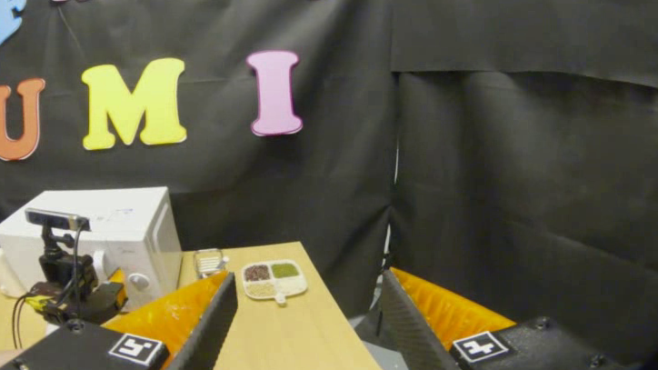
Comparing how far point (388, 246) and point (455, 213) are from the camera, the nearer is point (455, 213).
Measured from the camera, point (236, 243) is 1019 millimeters away.
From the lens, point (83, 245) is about 404 millimeters away.
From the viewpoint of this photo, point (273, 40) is 849 millimeters away.
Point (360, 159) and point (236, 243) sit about 583 millimeters from each other.
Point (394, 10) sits 895 millimeters from the camera.
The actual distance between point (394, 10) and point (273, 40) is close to 490 millimeters.
